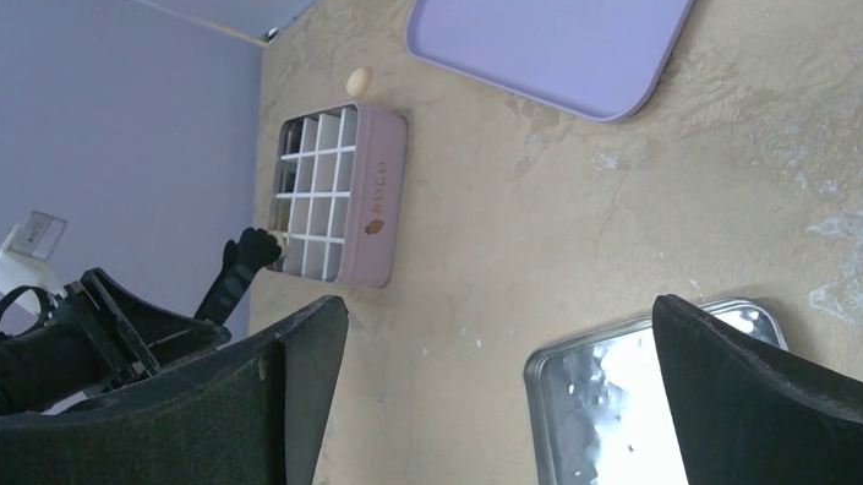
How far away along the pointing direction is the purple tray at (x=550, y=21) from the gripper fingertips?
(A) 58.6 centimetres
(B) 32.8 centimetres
B

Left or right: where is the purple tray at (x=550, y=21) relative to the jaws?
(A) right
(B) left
A

